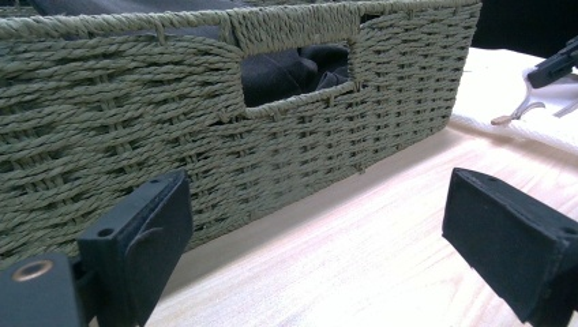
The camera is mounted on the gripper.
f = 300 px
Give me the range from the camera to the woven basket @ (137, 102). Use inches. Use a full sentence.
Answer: From where the picture was taken, the woven basket @ (137, 102) is about 5.1 inches away.
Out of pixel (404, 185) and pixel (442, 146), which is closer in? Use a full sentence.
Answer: Pixel (404, 185) and pixel (442, 146) differ in depth, and the closer of them is pixel (404, 185).
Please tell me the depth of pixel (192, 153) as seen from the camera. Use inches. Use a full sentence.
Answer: The distance from the camera to pixel (192, 153) comes out to 6.1 inches.
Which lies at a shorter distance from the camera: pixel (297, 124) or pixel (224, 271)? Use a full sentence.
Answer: For pixel (297, 124) versus pixel (224, 271), closer to the camera is pixel (224, 271).
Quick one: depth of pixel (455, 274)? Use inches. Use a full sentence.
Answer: From the look of it, pixel (455, 274) is 6.4 inches from the camera.
